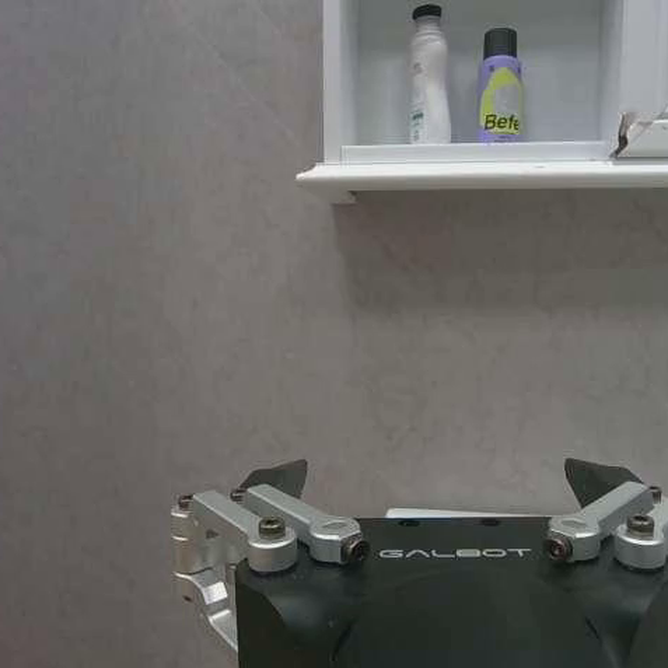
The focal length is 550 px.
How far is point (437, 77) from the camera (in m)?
0.564
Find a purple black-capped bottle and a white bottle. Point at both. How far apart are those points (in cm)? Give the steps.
Purple black-capped bottle: pixel (500, 90), depth: about 55.1 cm
White bottle: pixel (429, 115), depth: about 56.6 cm
Difference in the image plane: about 7.4 cm
Depth difference = 56.6 - 55.1 = 1.5 cm
Straight-line distance = sqrt(difference in the image plane^2 + depth difference^2) = sqrt(7.4^2 + 1.5^2) = 7.6 cm
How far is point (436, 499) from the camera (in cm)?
67.3
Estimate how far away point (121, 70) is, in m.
0.665
